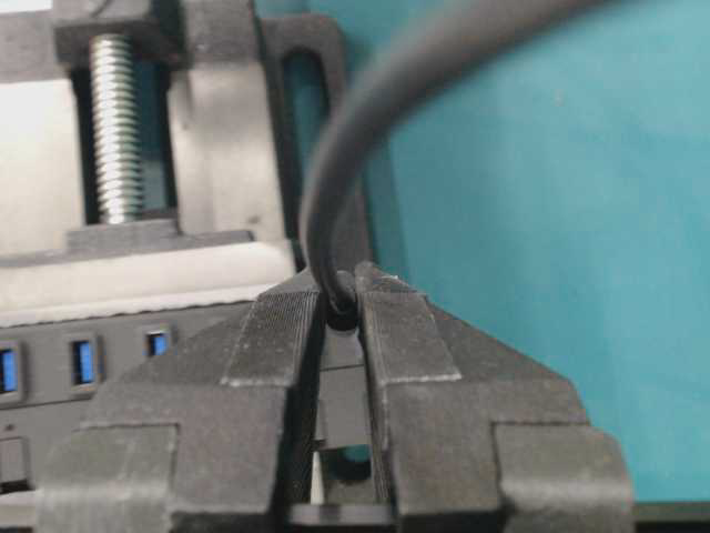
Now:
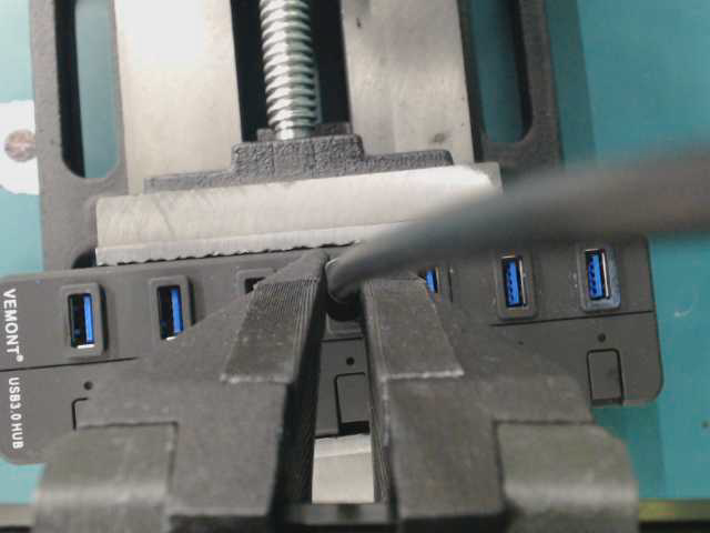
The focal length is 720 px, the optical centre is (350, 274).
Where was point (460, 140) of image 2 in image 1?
[273, 221]
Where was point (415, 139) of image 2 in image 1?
[232, 221]
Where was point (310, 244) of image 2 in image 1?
[129, 310]
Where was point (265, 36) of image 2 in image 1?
[97, 137]
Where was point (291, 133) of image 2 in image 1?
[121, 219]
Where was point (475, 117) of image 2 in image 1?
[291, 201]
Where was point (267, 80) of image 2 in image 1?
[99, 174]
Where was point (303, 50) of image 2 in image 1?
[132, 150]
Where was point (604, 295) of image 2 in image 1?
hidden
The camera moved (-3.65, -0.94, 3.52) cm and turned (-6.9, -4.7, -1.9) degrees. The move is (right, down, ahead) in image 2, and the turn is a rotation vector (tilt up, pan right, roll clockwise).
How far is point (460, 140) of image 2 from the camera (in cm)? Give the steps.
In image 1: (273, 221)
Lens distortion: small
With the camera's turn undone = (273, 221) rotated by (6.9, 4.7, 1.9) degrees = (335, 132)
Shift in x = 335 - 460 = -125 px
Pixels from centre = 335 - 350 = -15 px
Depth = (focal length * move right - pixels from centre * move ahead) / shift = (720 * (-3.65) - (-15) * 3.52) / (-125) = (-2628 - (-52.8)) / (-125) = -2575.2 / (-125) = 20.6 cm
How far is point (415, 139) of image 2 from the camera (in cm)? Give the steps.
In image 1: (232, 221)
Lens distortion: small
With the camera's turn undone = (232, 221) rotated by (6.9, 4.7, 1.9) degrees = (294, 131)
Shift in x = 294 - 415 = -121 px
Pixels from centre = 294 - 350 = -56 px
Depth = (focal length * move right - pixels from centre * move ahead) / shift = (720 * (-3.65) - (-56) * 3.52) / (-121) = (-2628 - (-197.12)) / (-121) = -2430.88 / (-121) = 20.1 cm
